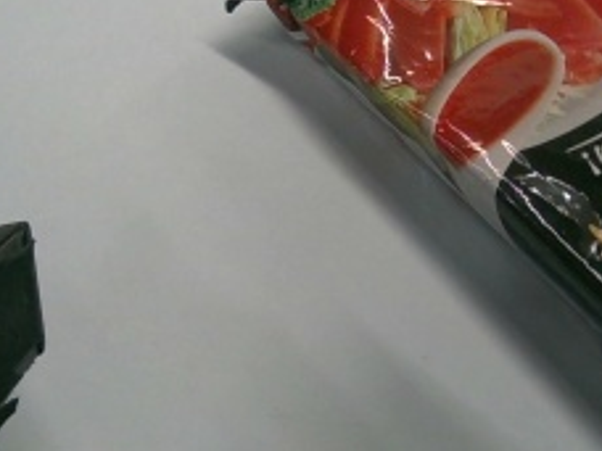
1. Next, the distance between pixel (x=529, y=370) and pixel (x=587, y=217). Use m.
0.039 metres
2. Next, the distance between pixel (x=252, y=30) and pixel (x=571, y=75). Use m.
0.104 metres
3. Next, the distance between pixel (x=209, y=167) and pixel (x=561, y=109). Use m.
0.094 metres
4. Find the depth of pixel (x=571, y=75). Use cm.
14.6 centimetres
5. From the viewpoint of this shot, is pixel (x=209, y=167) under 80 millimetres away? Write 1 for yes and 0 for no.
0
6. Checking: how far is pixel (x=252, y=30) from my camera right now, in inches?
7.8 inches
